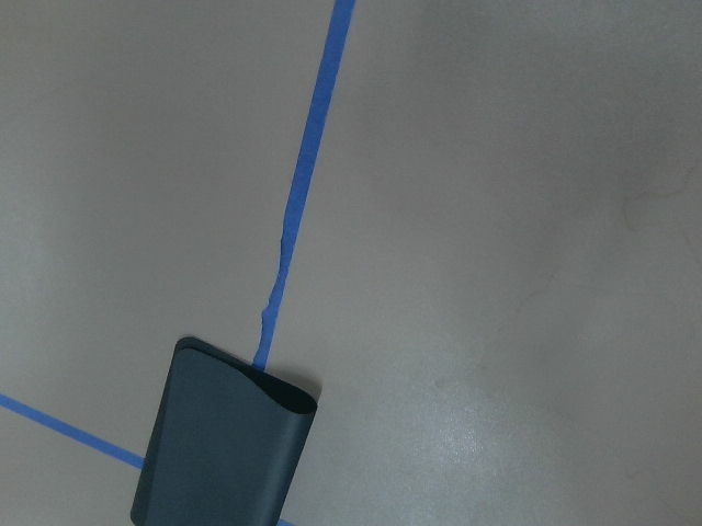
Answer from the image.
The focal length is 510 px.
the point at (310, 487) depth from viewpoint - 0.32 meters
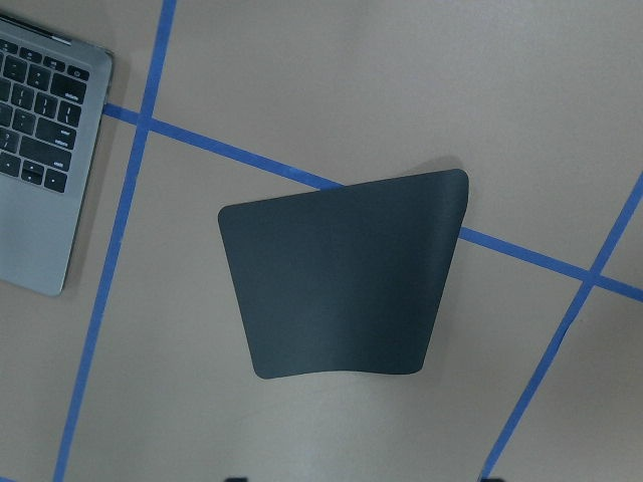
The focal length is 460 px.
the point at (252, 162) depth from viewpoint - 0.38 meters
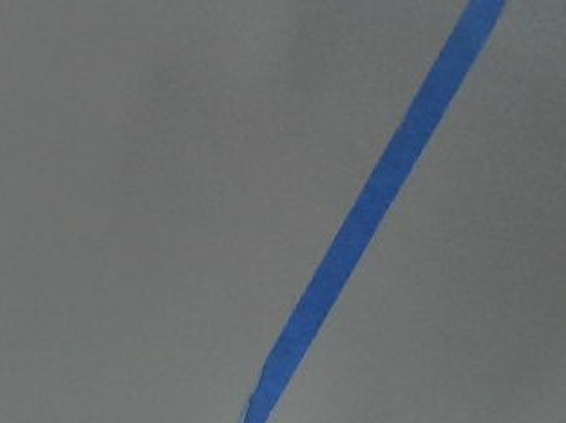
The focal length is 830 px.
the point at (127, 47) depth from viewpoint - 0.27 meters
